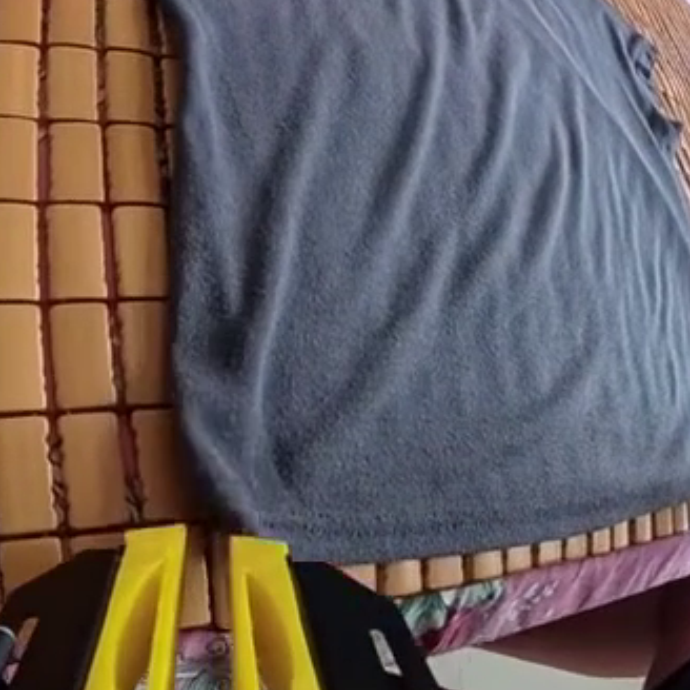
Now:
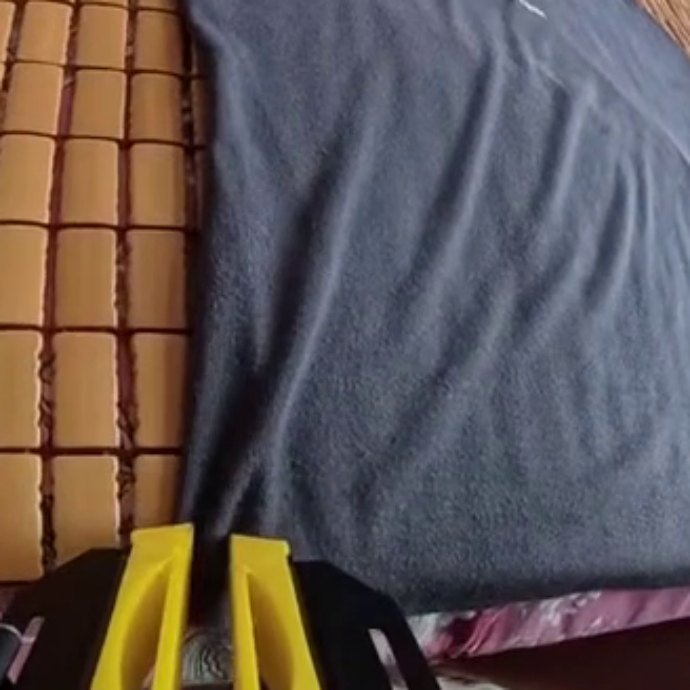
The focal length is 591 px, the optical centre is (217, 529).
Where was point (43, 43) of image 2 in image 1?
[13, 95]
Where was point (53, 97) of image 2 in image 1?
[29, 156]
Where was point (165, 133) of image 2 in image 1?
[144, 191]
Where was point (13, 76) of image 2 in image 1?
out of view
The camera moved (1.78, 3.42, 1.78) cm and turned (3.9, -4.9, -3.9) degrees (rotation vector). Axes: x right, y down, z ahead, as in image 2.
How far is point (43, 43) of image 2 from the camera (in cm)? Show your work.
Match in image 1: (13, 95)
Lens distortion: too large to triangulate
Depth ≈ 18.2 cm
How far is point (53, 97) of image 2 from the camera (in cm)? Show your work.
Match in image 1: (29, 156)
Lens distortion: too large to triangulate
Depth ≈ 18.1 cm
